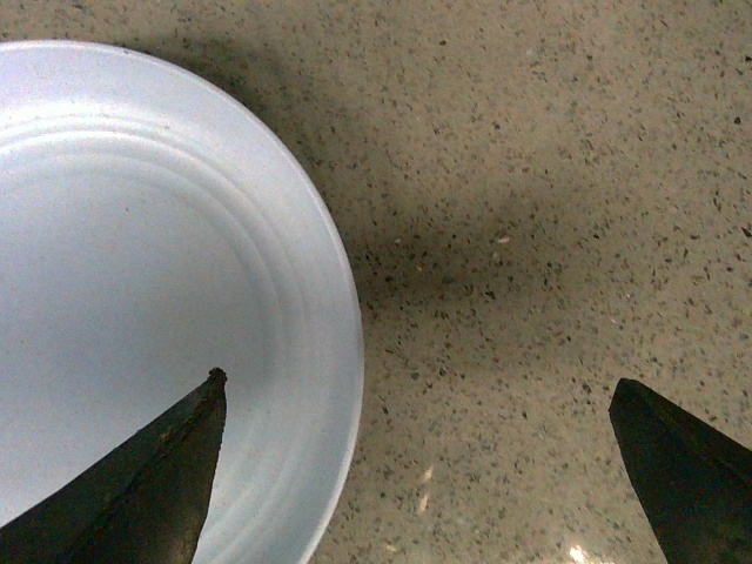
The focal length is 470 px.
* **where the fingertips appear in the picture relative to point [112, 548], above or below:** above
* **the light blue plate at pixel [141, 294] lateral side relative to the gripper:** left
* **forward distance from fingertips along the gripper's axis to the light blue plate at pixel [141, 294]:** 6.6 centimetres
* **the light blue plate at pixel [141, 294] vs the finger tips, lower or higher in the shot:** higher
